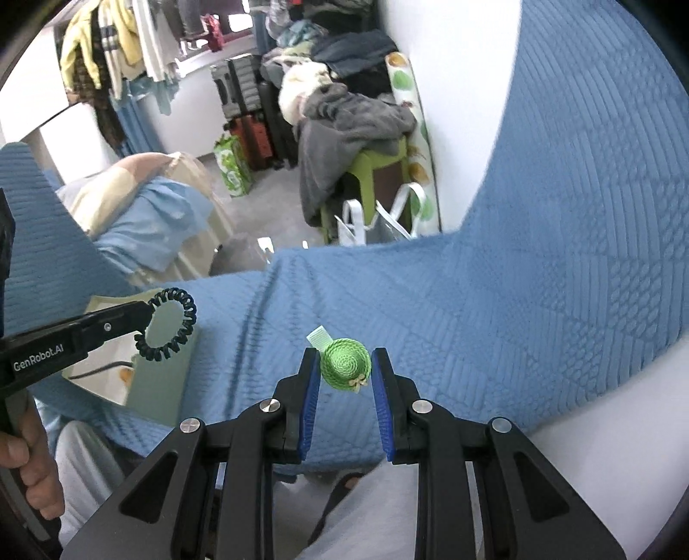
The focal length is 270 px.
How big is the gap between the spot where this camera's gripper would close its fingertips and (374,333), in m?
0.24

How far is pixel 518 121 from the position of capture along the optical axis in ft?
0.74

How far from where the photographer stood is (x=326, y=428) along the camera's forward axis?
286mm

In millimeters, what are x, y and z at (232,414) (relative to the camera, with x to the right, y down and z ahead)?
(-144, 166, 298)

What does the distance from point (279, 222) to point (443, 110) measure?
884 mm

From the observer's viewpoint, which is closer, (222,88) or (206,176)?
(206,176)

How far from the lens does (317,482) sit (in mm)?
548

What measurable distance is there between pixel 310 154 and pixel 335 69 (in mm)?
488

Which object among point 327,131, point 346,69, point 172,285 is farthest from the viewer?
point 346,69

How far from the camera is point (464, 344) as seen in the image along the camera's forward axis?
13.24 inches

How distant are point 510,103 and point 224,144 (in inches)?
54.80

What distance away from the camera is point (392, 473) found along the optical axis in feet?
0.80

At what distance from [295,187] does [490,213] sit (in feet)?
4.12

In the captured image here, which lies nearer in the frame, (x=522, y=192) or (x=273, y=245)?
(x=522, y=192)

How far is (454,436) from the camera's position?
6.1 centimetres

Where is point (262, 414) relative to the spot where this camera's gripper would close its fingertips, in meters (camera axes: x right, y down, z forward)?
(-0.026, 0.003, -0.056)

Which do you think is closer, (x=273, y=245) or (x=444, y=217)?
(x=444, y=217)

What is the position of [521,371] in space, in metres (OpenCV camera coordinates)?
(0.225, 0.105, 0.263)

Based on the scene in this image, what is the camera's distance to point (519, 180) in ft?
0.84

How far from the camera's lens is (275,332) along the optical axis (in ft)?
1.23

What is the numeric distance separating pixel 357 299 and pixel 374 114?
0.53 metres

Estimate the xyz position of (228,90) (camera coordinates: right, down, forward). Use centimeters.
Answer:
(-66.3, -114.9, 111.9)

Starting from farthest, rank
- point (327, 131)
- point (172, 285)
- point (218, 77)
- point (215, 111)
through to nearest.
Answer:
point (215, 111), point (218, 77), point (327, 131), point (172, 285)

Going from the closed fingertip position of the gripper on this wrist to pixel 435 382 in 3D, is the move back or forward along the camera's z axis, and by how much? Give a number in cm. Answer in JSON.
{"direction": "forward", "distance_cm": 18.0}

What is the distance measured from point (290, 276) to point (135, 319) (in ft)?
1.01

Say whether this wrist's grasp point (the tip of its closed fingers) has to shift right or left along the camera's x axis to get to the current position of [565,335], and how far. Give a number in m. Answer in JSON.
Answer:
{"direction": "right", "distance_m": 0.226}

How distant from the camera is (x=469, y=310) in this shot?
0.36 metres
